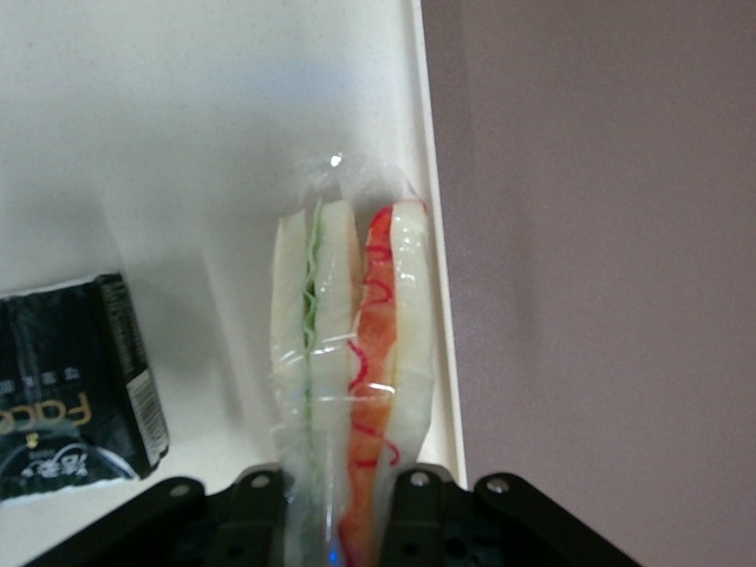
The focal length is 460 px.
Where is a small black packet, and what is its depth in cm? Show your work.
Position in the image: (71, 402)
Edge pixels: (56, 287), (87, 484)
Apparent size = √((87 − 56)² + (484 − 287)²) = 199 px
Physical size ≈ 6.9 cm
Depth = focal length × physical size ÷ apparent size = 460 × 6.9 ÷ 199 = 15.9 cm
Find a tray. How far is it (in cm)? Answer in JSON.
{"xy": [177, 141], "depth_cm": 17.1}
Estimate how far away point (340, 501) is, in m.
0.119
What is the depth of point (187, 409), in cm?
18.5
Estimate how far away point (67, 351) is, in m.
0.151
